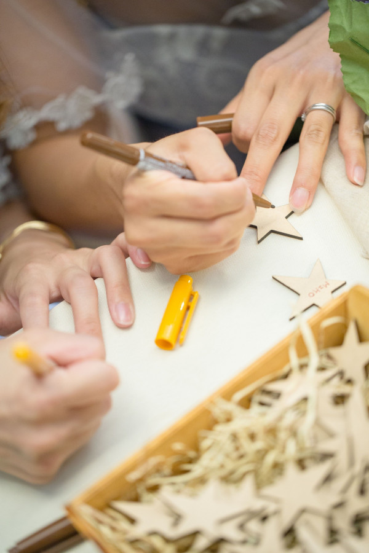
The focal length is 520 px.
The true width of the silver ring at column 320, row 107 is 2.2 cm.
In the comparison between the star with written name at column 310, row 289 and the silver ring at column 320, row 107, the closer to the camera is the star with written name.
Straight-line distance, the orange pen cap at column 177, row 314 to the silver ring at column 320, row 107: 18.8 cm.
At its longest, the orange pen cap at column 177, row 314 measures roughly 4.5 cm.
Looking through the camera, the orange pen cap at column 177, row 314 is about 30.3 cm away.
